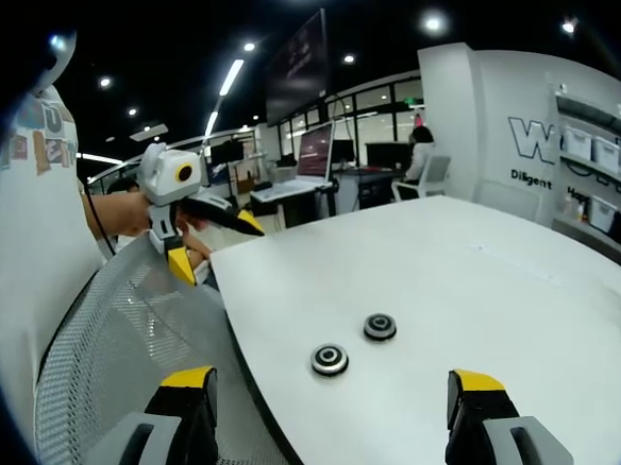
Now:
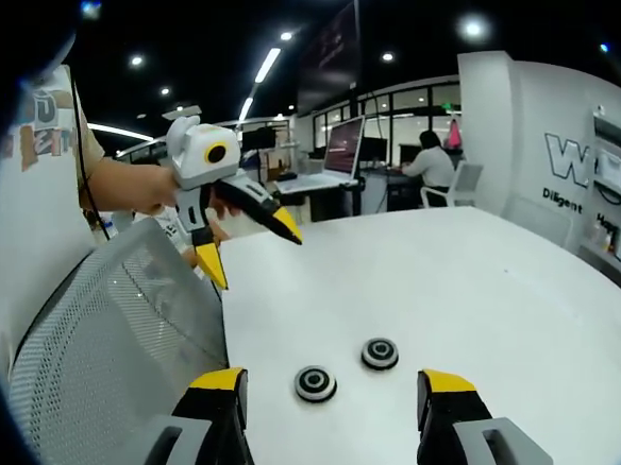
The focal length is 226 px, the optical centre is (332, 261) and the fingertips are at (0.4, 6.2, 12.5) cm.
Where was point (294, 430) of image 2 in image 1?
[315, 405]
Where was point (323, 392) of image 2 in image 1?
[337, 365]
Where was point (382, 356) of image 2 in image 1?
[382, 328]
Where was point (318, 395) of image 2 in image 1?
[334, 368]
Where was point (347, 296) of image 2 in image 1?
[339, 285]
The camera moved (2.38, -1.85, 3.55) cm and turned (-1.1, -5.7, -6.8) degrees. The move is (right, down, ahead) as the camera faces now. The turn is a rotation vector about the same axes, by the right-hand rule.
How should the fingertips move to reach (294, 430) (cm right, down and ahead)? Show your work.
Same point in image 1: (315, 405)
Lens distortion: too large to triangulate
Depth by eye ≈ 17.0 cm
Right of the camera ≈ -3.7 cm
Down from the camera ≈ 16.3 cm
Offset = (right, down, depth) - fingertips = (-3.7, 16.3, 17.0) - (0.4, 6.2, 12.5) = (-4.1, 10.1, 4.5) cm
Between the fingers? no
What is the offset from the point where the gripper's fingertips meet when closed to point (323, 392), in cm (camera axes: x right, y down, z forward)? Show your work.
Same point in image 1: (337, 365)
Lens distortion: too large to triangulate
Depth by eye ≈ 19.5 cm
Right of the camera ≈ -0.9 cm
Down from the camera ≈ 12.9 cm
Offset = (right, down, depth) - fingertips = (-0.9, 12.9, 19.5) - (0.4, 6.2, 12.5) = (-1.3, 6.7, 7.0) cm
Between the fingers? no
